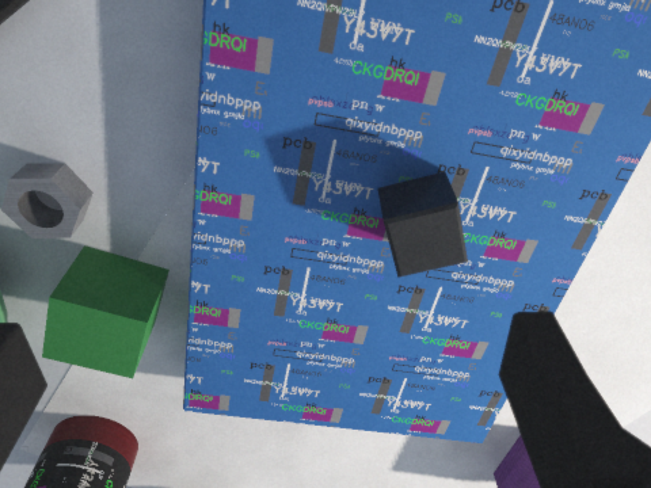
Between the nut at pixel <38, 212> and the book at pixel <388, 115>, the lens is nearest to the book.
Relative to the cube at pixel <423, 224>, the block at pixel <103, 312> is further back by 33 mm.
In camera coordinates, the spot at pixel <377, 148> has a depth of 179 mm.
